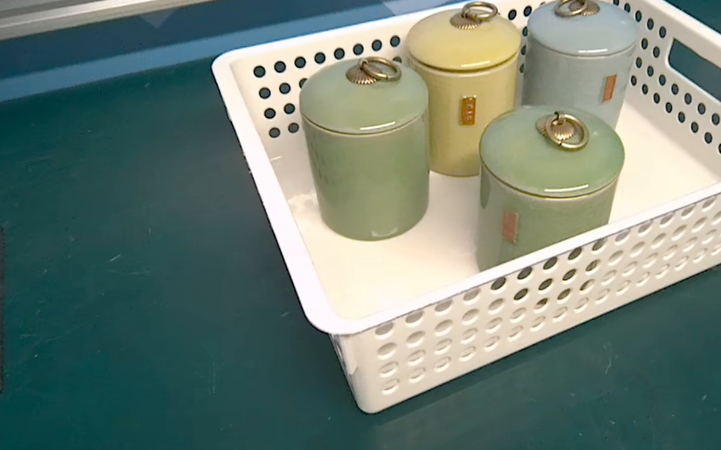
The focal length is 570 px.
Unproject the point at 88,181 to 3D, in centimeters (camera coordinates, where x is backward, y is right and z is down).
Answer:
(-45.5, -19.1, -2.7)

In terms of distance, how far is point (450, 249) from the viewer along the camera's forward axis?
14.33 inches

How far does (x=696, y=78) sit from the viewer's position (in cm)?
46.1

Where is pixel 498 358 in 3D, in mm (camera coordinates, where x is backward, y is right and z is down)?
(-303, 78, 70)

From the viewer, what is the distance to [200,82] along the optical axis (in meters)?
0.54

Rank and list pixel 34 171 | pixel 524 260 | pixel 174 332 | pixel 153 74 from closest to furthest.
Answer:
pixel 524 260 < pixel 174 332 < pixel 34 171 < pixel 153 74

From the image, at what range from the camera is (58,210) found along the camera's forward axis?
0.43m

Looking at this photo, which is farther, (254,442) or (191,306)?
(191,306)

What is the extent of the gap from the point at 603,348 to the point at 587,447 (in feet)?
0.19

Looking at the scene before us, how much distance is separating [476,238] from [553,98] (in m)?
0.13

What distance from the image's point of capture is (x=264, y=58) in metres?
0.42

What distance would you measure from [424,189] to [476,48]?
0.09 m

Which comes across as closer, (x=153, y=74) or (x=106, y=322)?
(x=106, y=322)

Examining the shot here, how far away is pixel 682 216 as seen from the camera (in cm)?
28.1

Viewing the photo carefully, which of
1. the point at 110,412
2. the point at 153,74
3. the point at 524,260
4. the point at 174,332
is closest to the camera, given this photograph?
the point at 524,260

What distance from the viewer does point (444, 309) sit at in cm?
25.4

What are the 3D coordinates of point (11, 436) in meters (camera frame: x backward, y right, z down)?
(-0.313, -0.170, 0.100)

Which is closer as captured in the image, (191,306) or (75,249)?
(191,306)

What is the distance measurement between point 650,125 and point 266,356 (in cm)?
33.2

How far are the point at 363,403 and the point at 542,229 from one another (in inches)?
4.93

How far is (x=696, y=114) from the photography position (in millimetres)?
404

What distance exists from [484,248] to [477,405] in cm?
8.9

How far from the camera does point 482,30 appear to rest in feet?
1.25
